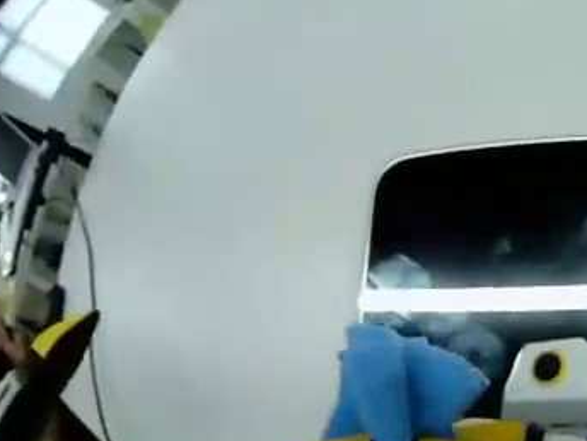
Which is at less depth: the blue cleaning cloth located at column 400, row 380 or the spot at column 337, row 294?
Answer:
blue cleaning cloth located at column 400, row 380
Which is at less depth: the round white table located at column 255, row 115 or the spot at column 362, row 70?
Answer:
spot at column 362, row 70
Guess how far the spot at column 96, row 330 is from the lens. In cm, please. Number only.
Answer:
35.8
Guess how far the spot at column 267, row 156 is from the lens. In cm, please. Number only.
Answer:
24.7
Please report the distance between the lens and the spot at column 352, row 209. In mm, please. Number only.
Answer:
182
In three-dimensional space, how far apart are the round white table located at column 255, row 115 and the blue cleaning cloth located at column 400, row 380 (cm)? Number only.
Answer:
23.3
